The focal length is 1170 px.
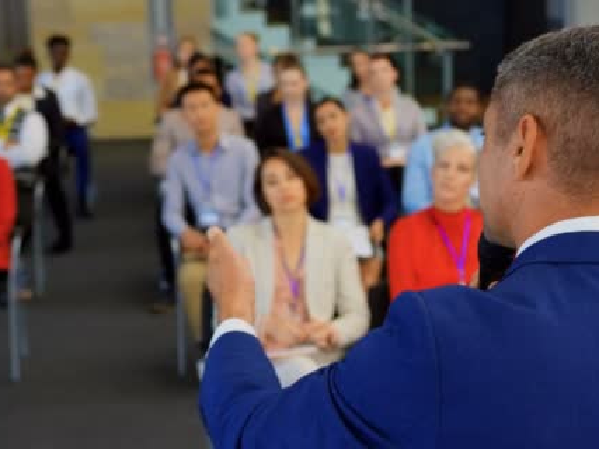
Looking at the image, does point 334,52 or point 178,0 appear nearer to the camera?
point 334,52

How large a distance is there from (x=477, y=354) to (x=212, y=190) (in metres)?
5.11

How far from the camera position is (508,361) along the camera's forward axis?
3.37 feet

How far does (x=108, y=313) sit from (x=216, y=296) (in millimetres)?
5347

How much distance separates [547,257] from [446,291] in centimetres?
10

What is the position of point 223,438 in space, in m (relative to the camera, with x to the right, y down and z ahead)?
(-0.08, 0.22, 1.19)

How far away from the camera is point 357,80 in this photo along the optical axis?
8.99 metres

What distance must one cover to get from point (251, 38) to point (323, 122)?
12.3 ft

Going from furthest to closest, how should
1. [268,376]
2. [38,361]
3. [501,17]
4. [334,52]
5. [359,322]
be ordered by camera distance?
[501,17], [334,52], [38,361], [359,322], [268,376]

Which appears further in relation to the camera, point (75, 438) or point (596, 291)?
point (75, 438)

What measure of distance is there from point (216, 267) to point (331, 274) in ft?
9.73

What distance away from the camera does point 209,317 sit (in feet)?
13.6

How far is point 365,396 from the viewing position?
1056mm

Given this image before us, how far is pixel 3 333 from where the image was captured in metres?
6.22

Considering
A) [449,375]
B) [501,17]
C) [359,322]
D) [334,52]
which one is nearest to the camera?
[449,375]

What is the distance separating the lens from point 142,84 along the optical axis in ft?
48.7

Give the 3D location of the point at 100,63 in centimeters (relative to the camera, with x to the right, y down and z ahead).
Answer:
(-252, -203, 1483)

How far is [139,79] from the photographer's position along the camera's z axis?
48.7 ft

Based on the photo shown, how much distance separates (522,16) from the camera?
664 inches

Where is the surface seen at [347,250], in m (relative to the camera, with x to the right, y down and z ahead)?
(0.18, 0.10, 4.39)

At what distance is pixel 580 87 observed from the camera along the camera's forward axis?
109 cm

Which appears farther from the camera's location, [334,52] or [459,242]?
[334,52]

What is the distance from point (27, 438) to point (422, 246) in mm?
1768
